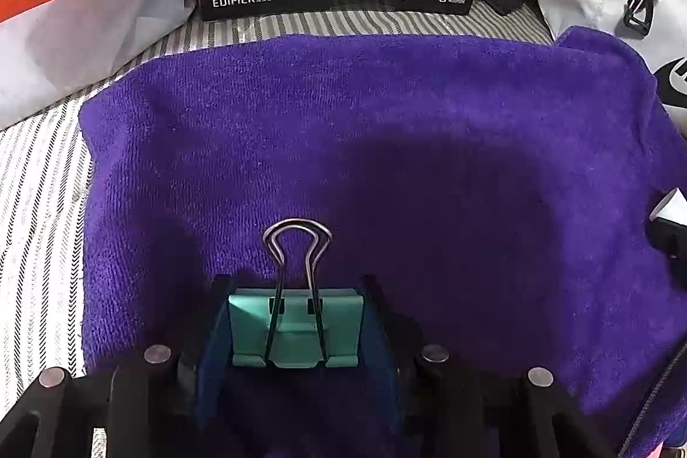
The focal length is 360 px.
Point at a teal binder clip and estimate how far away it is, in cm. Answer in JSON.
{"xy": [308, 327], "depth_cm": 10.4}
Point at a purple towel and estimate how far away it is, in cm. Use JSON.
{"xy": [495, 178], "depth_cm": 15.3}
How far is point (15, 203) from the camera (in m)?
0.151
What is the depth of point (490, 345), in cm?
11.3
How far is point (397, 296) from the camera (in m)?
0.125
